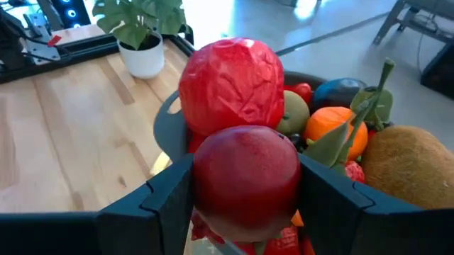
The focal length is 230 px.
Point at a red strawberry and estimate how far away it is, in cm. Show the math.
Location: (353, 169)
Edge pixels: (346, 163), (364, 181)
Apparent size = sqrt((364 - 346)**2 + (181 - 163)**2) = 25 px
Real size ~ 1.6 cm
Depth = focal length * real size / apparent size = 230 * 1.6 / 25 = 14.7 cm
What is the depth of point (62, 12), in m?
1.711
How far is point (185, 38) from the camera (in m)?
0.676
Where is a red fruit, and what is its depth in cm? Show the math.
Location: (246, 173)
Edge pixels: (246, 126), (246, 241)
Apparent size = 241 - 126 = 115 px
Real size ~ 4.2 cm
Depth = focal length * real size / apparent size = 230 * 4.2 / 115 = 8.4 cm
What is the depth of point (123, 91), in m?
0.519
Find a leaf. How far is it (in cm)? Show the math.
Location: (130, 32)
Edge pixels: (124, 43), (133, 25)
Apparent size = sqrt((133 - 124)**2 + (43 - 25)**2) = 20 px
Real size ~ 3.6 cm
Depth = focal length * real size / apparent size = 230 * 3.6 / 20 = 41.4 cm
